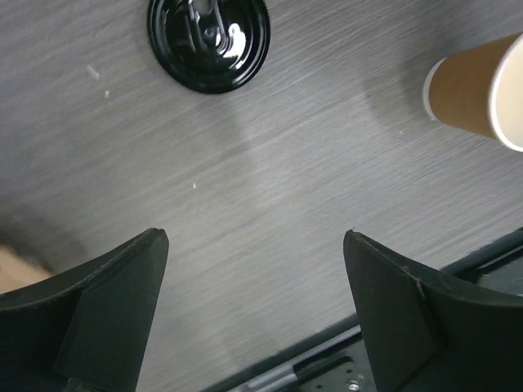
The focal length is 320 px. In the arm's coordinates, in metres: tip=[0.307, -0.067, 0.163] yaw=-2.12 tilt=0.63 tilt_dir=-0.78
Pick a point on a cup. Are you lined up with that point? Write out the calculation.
Cup: pixel (472, 89)
Where the gripper would land, going straight down: (229, 174)
Error right in the picture ≈ 0.173 m
Error up in the picture ≈ 0.072 m
Picture right, in the arm's axes = (cos(yaw), sin(yaw)) = (cos(-2.12), sin(-2.12)) = (-0.522, -0.853)
Picture up, in the arm's axes = (-sin(yaw), cos(yaw)) = (0.853, -0.522)
Move = error right × picture right + error up × picture up = 0.173 × (-0.522, -0.853) + 0.072 × (0.853, -0.522) = (-0.029, -0.185) m
Target = tip + move = (0.307, -0.067) + (-0.029, -0.185) = (0.278, -0.252) m
Length of the move = √((-0.029)² + (-0.185)²) = 0.187 m
Lined up (within 0.02 m)? 0.187 ≥ 0.02, so no
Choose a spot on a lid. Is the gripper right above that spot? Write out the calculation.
Lid: pixel (209, 44)
Where the gripper would land, going straight down: (229, 174)
Error right in the picture ≈ -0.014 m
Error up in the picture ≈ 0.106 m
Picture right, in the arm's axes = (cos(yaw), sin(yaw)) = (cos(-2.12), sin(-2.12)) = (-0.522, -0.853)
Picture up, in the arm's axes = (-sin(yaw), cos(yaw)) = (0.853, -0.522)
Move = error right × picture right + error up × picture up = -0.014 × (-0.522, -0.853) + 0.106 × (0.853, -0.522) = (0.098, -0.043) m
Target = tip + move = (0.307, -0.067) + (0.098, -0.043) = (0.405, -0.110) m
Length of the move = √(0.098² + (-0.043)²) = 0.107 m
Lined up (within 0.02 m)? 0.107 ≥ 0.02, so no
